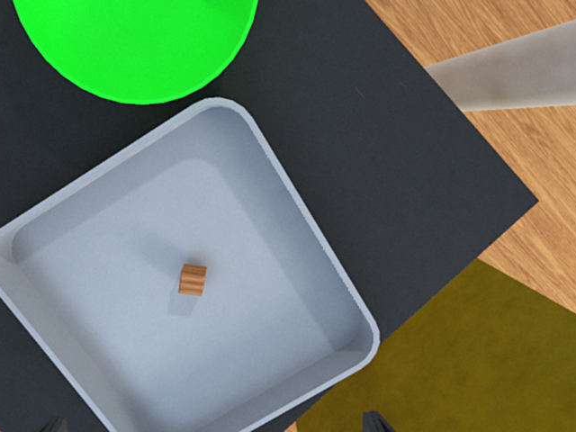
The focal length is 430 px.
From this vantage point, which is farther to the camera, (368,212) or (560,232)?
(560,232)

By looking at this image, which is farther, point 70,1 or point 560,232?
point 560,232

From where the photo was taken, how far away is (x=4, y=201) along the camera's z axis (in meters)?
0.379

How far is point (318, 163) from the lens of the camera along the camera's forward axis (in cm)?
40.4

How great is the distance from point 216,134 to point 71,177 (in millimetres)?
140

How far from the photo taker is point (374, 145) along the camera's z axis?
40.6 centimetres

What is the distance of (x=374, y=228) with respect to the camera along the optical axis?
1.388ft

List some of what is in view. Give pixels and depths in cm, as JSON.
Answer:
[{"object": "block", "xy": [193, 279], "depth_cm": 38.6}, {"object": "tray", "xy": [134, 257], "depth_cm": 40.0}]

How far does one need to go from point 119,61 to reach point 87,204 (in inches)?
5.20

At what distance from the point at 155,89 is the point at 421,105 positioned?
0.784ft

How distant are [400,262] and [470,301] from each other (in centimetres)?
56.1

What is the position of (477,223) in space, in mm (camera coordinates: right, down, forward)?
(185, 7, 433)

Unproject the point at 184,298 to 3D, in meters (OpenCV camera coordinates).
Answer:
(-0.103, 0.081, 0.414)

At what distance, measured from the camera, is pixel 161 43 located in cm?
36.2

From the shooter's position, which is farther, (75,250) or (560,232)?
(560,232)

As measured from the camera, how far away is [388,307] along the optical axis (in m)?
0.443

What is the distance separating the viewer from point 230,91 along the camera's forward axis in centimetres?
38.1

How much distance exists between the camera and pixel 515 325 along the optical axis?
0.783 meters
